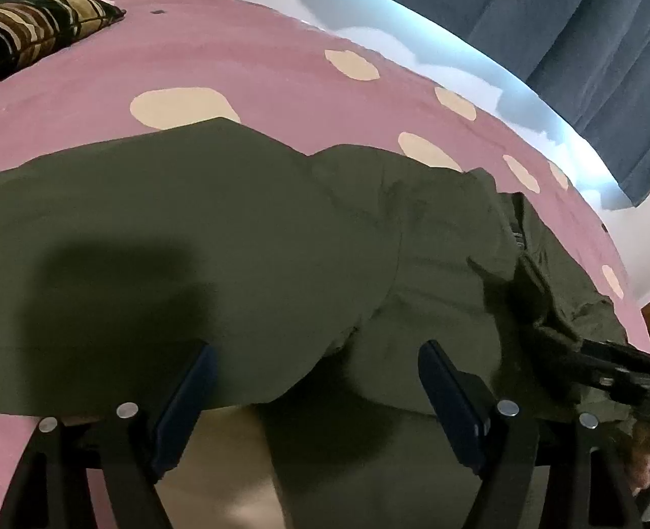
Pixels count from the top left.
Say how far the spot at (479,397) is from the spot at (353,400).
A. 2 cm
B. 9 cm
C. 4 cm
-> B. 9 cm
How far is the spot at (348,266) located from the spot at (322,35)?
A. 59 cm
B. 34 cm
C. 11 cm
D. 20 cm
-> A. 59 cm
How far is the spot at (353,400) from me, looking through this camera?
A. 15 cm
B. 25 cm
C. 9 cm
-> A. 15 cm
distance camera the spot at (479,397)
A. 5 cm
B. 8 cm
-> B. 8 cm
From where this photo was taken, how far away is the spot at (102,327)?
A. 23 cm
B. 12 cm
-> B. 12 cm
